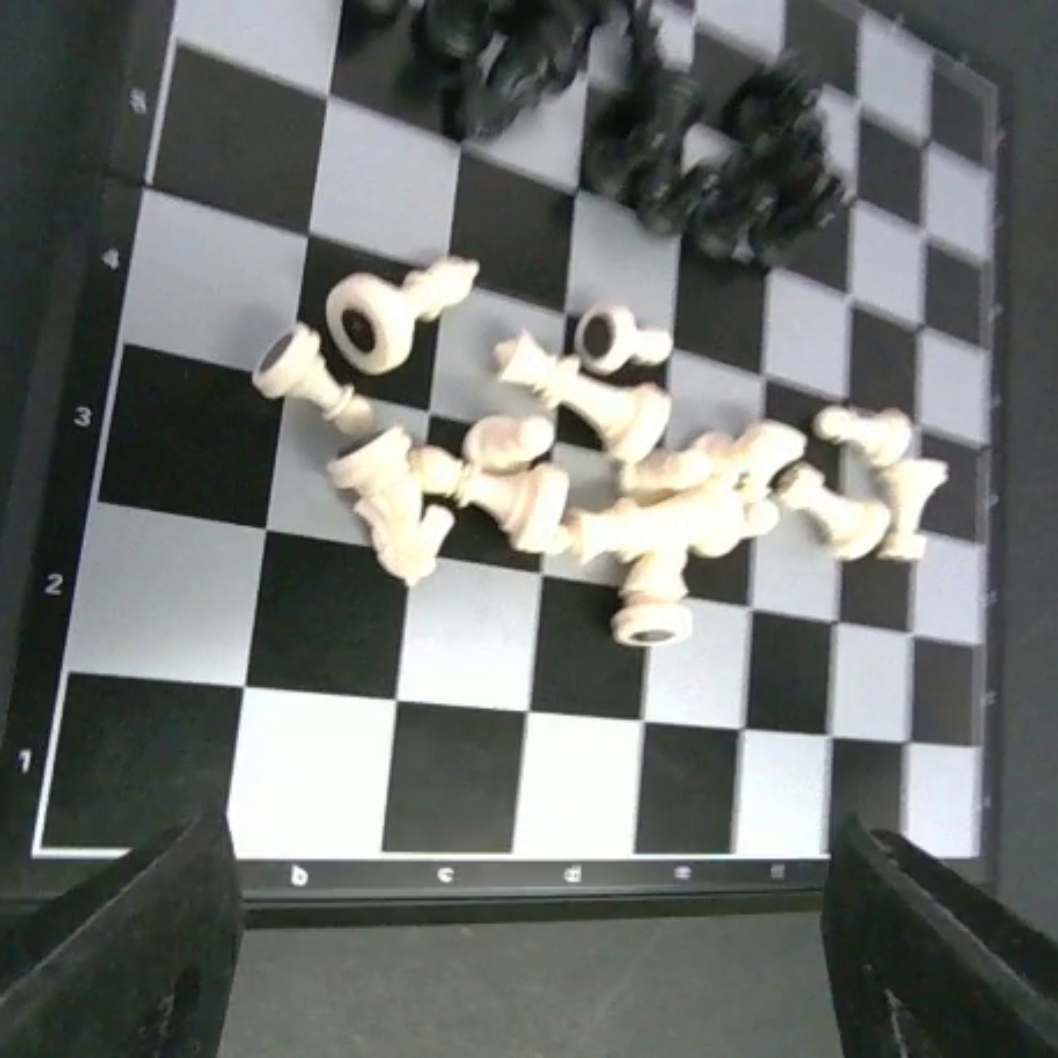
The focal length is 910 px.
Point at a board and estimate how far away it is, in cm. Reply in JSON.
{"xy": [445, 744], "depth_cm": 19.6}
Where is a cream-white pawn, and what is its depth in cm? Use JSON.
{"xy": [290, 369], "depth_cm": 17.8}
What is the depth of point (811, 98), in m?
0.251
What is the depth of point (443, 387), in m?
0.203
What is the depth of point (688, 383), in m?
0.235
